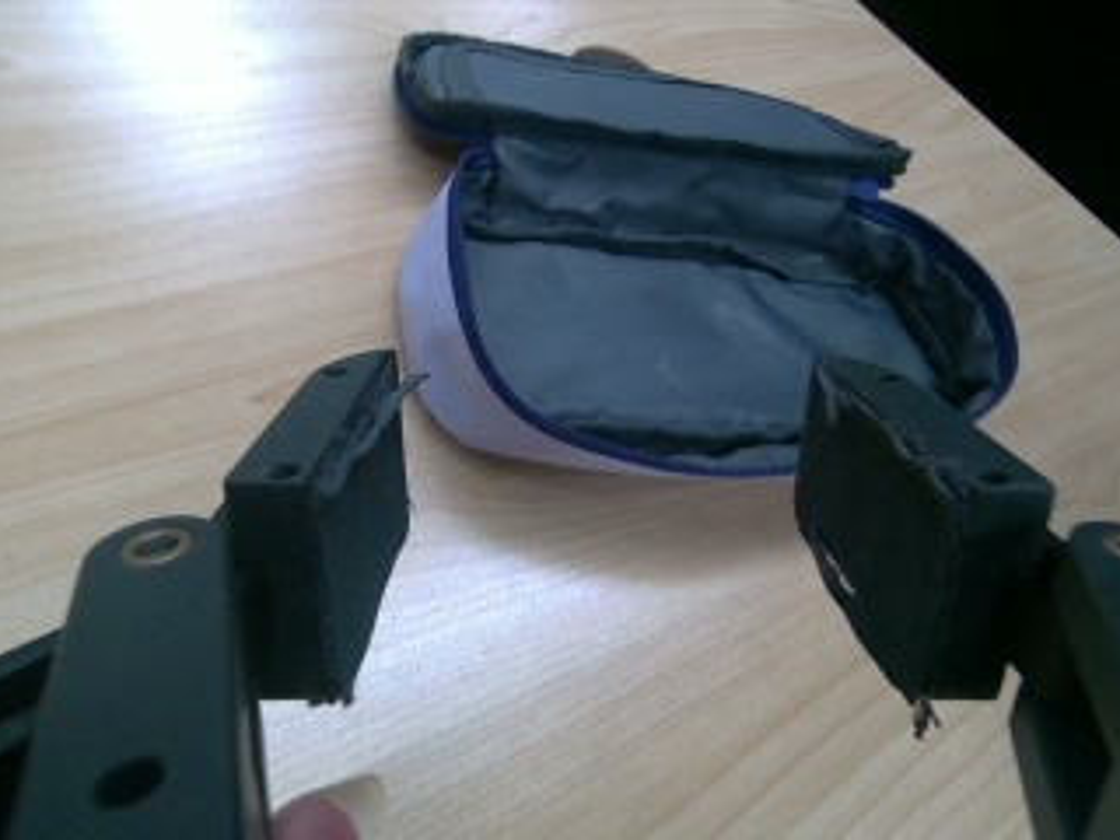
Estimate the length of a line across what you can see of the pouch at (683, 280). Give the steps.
Physical size ≈ 21.8 cm
Endpoints: (417, 234), (1013, 339)
Apparent size = sqrt((1013 - 417)^2 + (339 - 234)^2) = 605 px
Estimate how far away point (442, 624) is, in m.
0.21
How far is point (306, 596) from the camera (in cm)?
7.8
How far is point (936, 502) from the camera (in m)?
0.08
